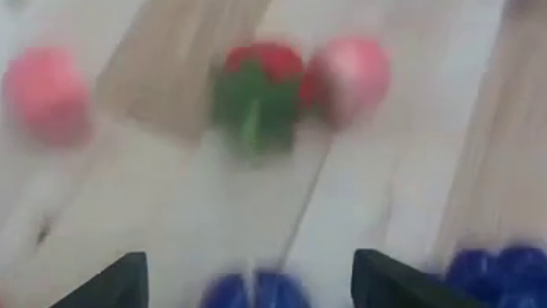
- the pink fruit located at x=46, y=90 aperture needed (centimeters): 2.7
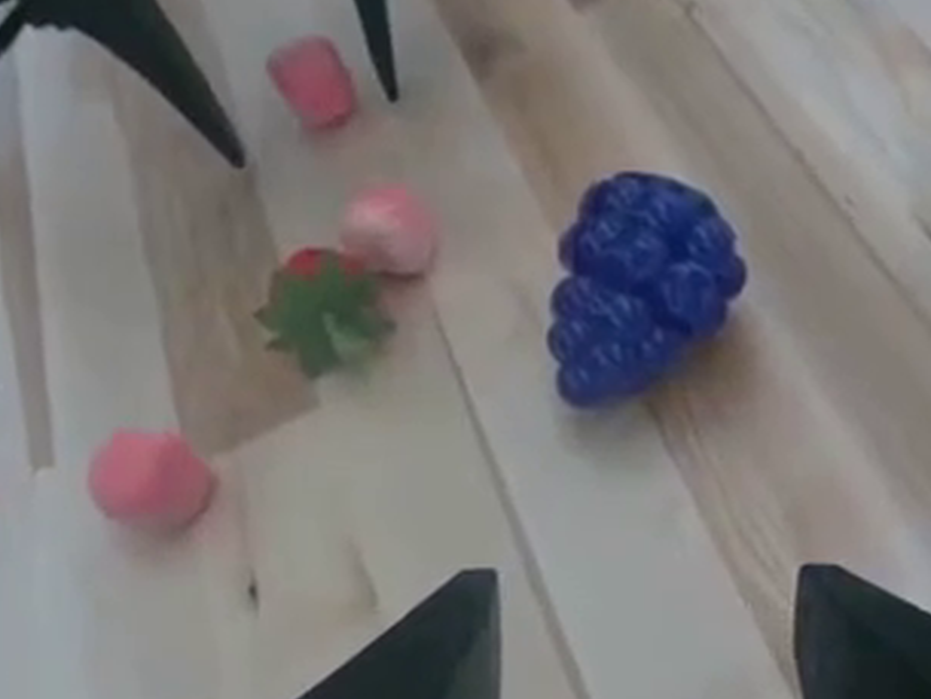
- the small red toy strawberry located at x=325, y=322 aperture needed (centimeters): 3.3
